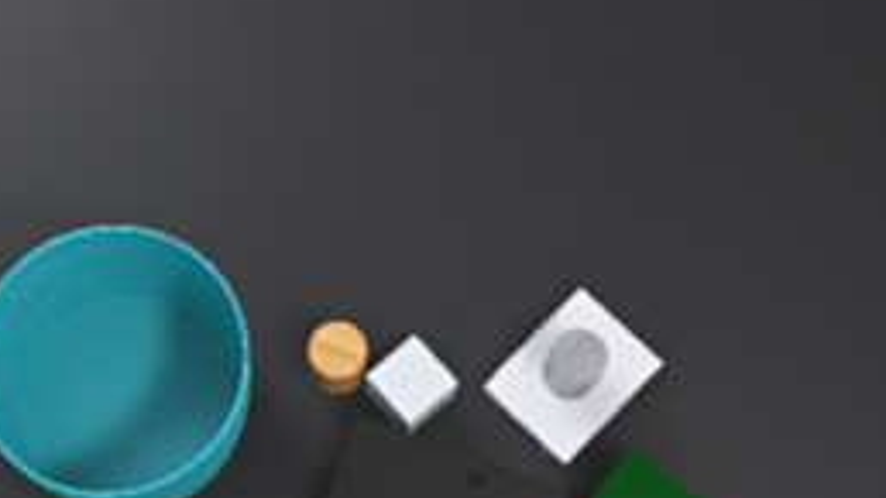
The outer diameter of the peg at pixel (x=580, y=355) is 29 mm.
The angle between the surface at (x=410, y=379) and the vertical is 90°.
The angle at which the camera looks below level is 72°.
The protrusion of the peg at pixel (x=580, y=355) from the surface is 39 mm.
